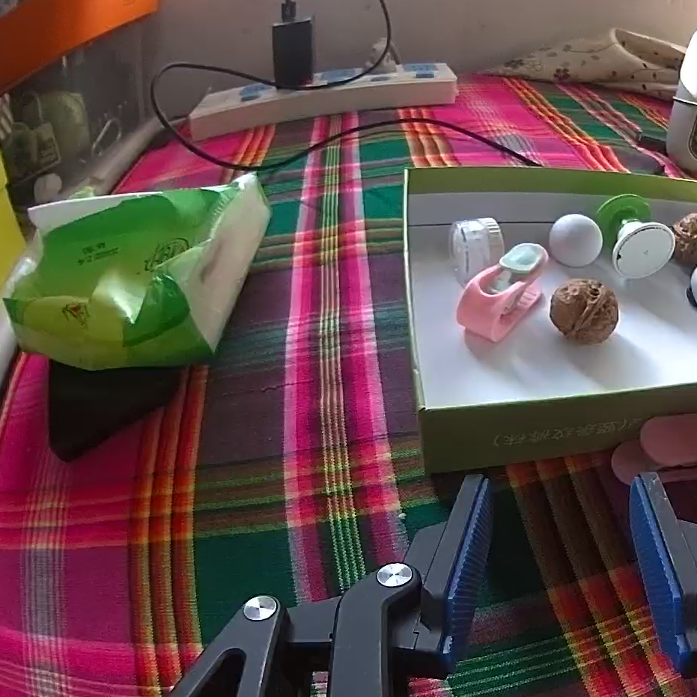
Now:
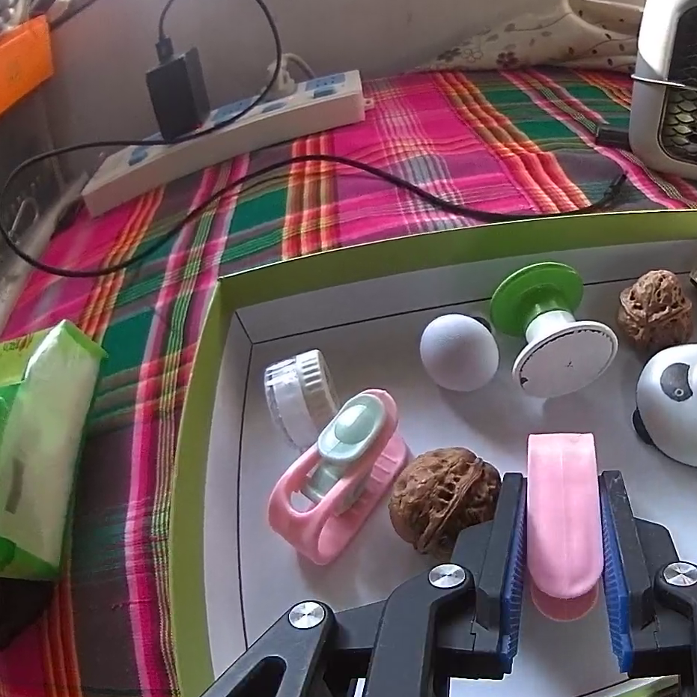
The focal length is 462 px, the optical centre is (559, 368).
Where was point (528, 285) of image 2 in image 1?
[620, 207]
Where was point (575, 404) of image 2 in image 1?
[644, 285]
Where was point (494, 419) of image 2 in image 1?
hidden
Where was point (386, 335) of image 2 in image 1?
[515, 232]
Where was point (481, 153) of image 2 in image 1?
[556, 140]
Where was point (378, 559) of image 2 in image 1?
[528, 345]
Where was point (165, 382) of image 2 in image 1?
[323, 244]
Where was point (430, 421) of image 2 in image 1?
[553, 279]
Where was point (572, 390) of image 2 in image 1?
[643, 274]
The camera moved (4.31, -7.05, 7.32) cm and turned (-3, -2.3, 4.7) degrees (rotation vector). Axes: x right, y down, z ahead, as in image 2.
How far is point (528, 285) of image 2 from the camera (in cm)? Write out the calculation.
In image 1: (620, 207)
Lens distortion: too large to triangulate
Estimated depth ~ 14.4 cm
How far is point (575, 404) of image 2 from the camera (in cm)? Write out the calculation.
In image 1: (644, 285)
Lens distortion: small
With the camera's turn undone = (644, 285) rotated by (3, 2.3, -4.7) degrees = (656, 251)
Disparity in y = 251 - 404 = -153 px
Pixels from centre = 251 - 368 = -117 px
Depth = (focal length * move down - pixels from centre * move ahead) / disparity = (462 * (-7.05) - (-117) * 7.32) / (-153) = (-3257.1 - (-856.44)) / (-153) = -2400.66 / (-153) = 15.7 cm
